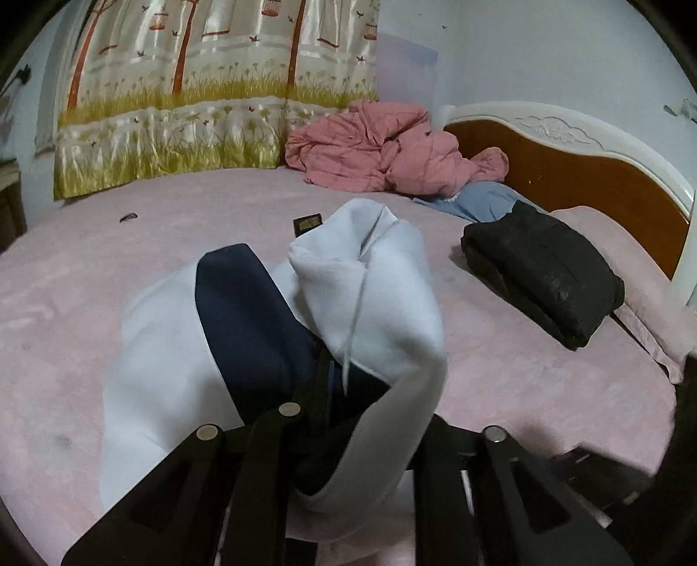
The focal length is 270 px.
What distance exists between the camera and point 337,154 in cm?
86.7

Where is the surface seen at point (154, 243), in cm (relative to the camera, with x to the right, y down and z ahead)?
(-34.9, -8.7, 39.0)

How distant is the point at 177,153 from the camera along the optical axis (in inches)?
33.28

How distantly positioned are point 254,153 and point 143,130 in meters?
0.522

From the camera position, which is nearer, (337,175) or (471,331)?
(471,331)

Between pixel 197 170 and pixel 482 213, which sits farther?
pixel 197 170

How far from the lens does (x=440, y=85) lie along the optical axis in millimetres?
1103

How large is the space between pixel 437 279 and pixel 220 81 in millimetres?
1095

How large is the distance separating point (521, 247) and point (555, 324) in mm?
124

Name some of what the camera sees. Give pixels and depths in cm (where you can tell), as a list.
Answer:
- wooden headboard (580, 179)
- navy panel (244, 322)
- folded black garment (545, 279): 30.2 cm
- crumpled pink quilt (392, 148): 81.2 cm

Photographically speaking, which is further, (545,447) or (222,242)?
(222,242)

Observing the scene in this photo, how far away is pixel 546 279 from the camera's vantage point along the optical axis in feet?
0.986

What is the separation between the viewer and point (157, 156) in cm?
80.5

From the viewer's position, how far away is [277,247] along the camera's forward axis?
0.421 metres

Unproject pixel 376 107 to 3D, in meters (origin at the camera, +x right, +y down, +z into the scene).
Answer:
(0.109, -0.688, 0.832)

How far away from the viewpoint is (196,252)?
1.242ft

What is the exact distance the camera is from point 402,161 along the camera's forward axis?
76.7cm

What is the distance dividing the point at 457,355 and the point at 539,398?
10.4cm
